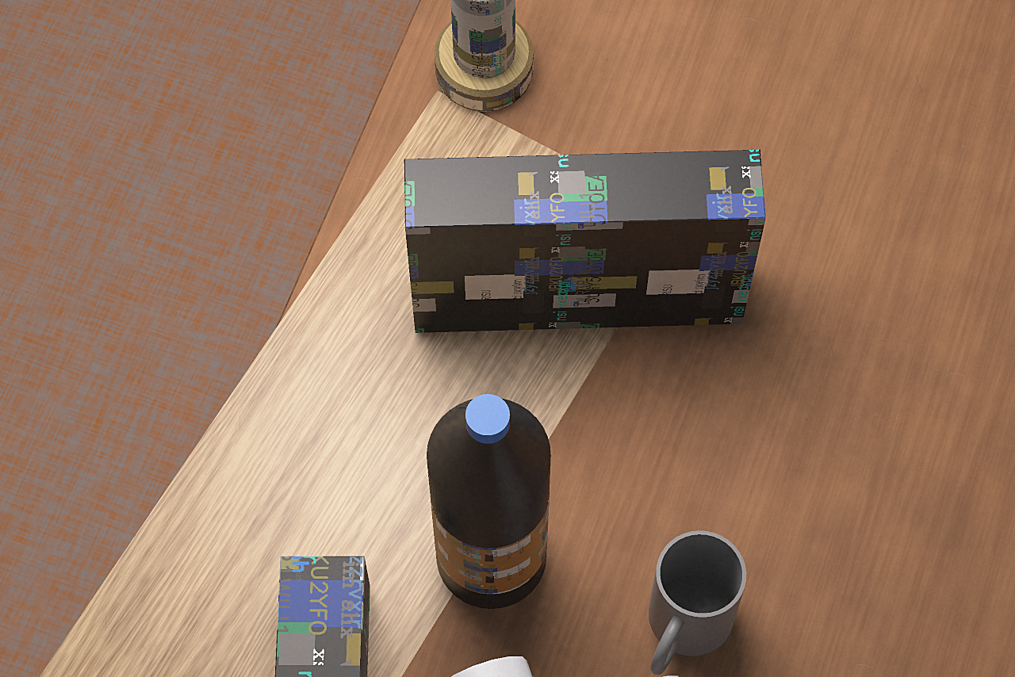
Depth to the bottle at (x=489, y=500), please. Use centimetres. No need to be exact. Say it as you would aloud.
=> one hundred sixty-five centimetres
In three-dimensional space, how far apart are the box at (x=582, y=239) and the mug at (x=695, y=587), in centimetres? No need to be exact. Say it as you would aloud.
=> thirty centimetres
Measure how far the spot at pixel (x=905, y=177) and the bottle at (x=489, y=500) are from each other. Use centimetres. No need to be exact. Say it as you would aloud.
=> fifty-seven centimetres
Could you work out the distance between the spot at pixel (x=74, y=222) and the spot at pixel (x=530, y=448), in centimetres? No need to be exact. Say it as you would aloud.
=> one hundred forty-seven centimetres
For this image, determine the depth of the spot at pixel (x=905, y=177). Use centimetres. No need to be exact. Say it as you would aloud.
=> two hundred two centimetres
Note to self: check how much farther the spot at pixel (x=74, y=222) is from the camera than the mug at (x=695, y=587). Use centimetres. No need to be exact. Say it as you would aloud.
=> one hundred eleven centimetres
Work out how far the box at (x=582, y=239) is from the camera's viewpoint. Use centimetres. No need to be exact. Say it as you would aloud.
=> one hundred eighty-one centimetres
